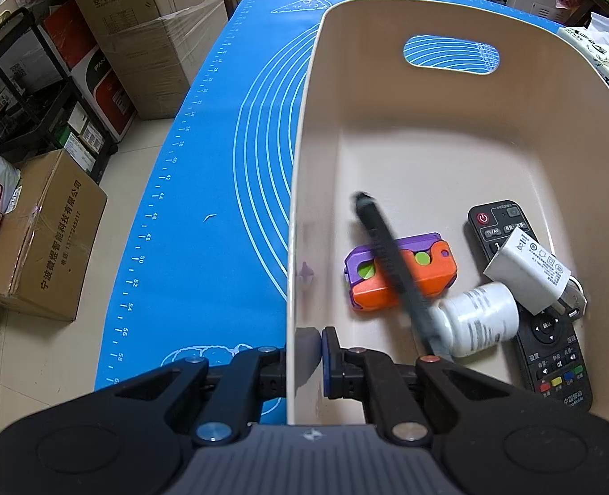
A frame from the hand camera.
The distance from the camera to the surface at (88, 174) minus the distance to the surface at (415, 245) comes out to 64 cm.
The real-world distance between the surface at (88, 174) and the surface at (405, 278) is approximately 101 cm.
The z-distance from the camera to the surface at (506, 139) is 25 cm.
